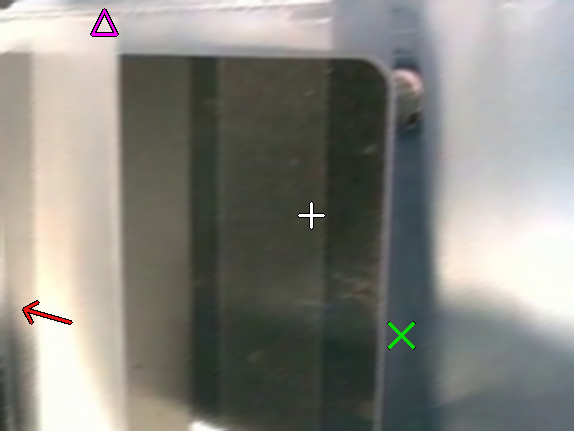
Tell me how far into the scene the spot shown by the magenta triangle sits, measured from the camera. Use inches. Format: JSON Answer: {"result_in": 3.9}
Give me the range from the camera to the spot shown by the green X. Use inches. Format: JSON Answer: {"result_in": 3.7}
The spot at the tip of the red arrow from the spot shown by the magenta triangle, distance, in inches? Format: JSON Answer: {"result_in": 1.6}
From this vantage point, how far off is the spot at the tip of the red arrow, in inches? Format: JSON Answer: {"result_in": 4.4}
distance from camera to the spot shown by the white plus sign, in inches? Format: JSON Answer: {"result_in": 3.6}
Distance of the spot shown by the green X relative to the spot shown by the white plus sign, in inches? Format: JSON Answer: {"result_in": 0.6}
